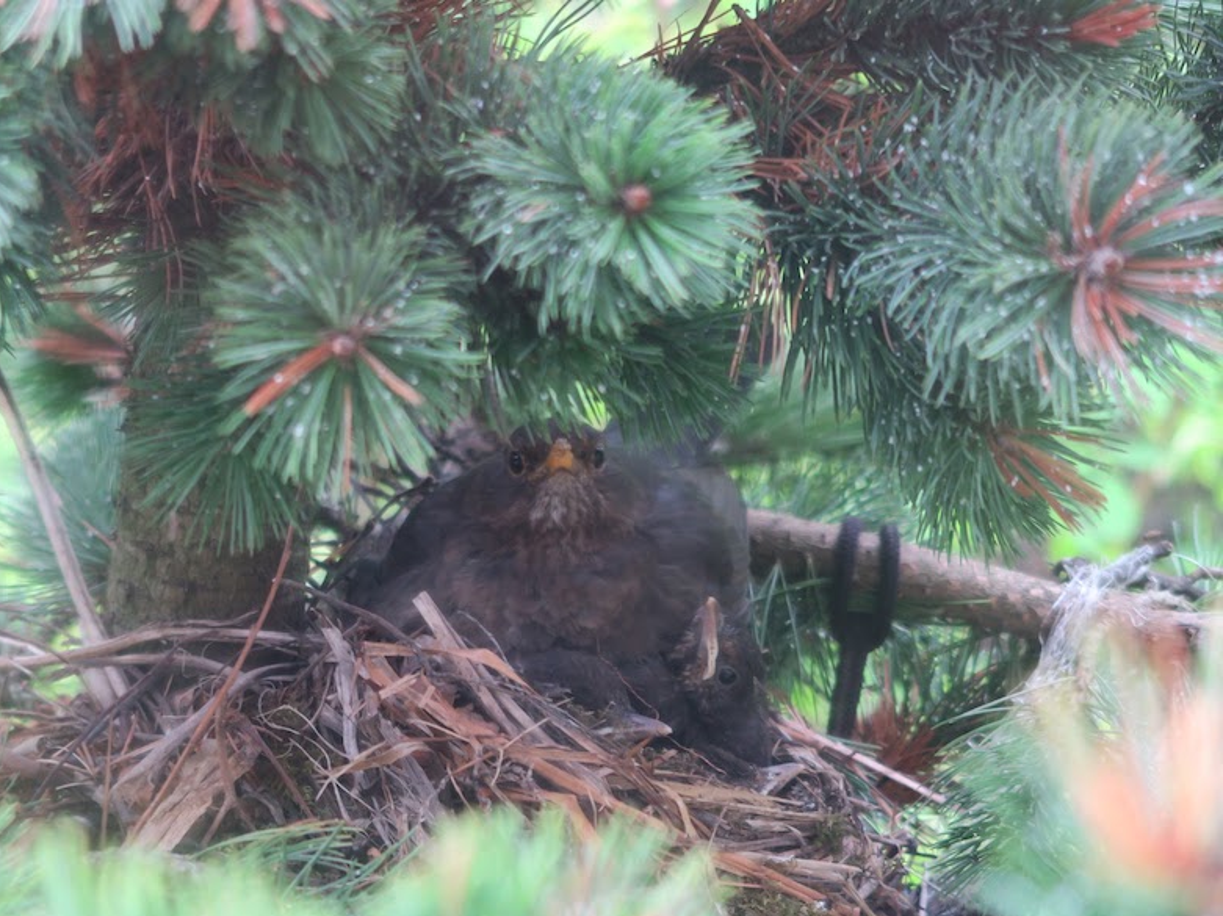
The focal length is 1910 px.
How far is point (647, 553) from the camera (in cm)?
70.3
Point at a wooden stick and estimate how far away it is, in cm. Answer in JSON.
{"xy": [946, 583], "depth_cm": 69.6}
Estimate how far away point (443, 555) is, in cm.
68.8
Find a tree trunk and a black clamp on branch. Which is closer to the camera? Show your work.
Tree trunk: pixel (190, 573), depth ≈ 59.3 cm
Black clamp on branch: pixel (860, 620), depth ≈ 70.8 cm
Comparison: 59.3 < 70.8
Closer to the camera: tree trunk
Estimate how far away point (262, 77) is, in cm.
42.9
